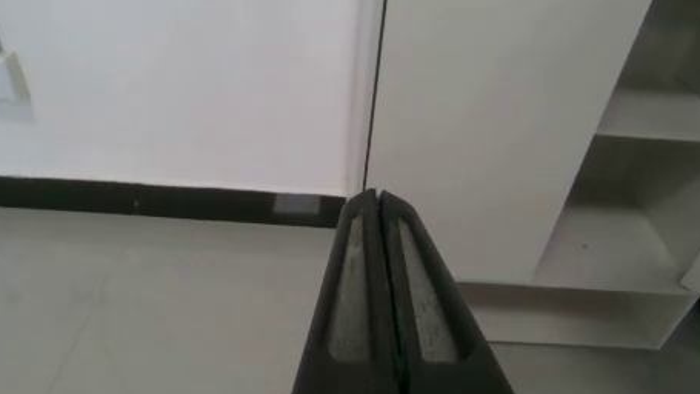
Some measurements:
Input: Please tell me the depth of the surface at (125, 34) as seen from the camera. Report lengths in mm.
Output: 714 millimetres
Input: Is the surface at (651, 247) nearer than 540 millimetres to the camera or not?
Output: no
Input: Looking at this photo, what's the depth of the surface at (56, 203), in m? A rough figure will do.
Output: 0.85 metres
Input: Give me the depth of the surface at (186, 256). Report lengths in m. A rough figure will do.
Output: 0.80 metres
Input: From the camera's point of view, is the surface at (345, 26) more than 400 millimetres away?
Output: yes
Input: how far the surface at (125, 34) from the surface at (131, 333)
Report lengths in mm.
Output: 426 millimetres
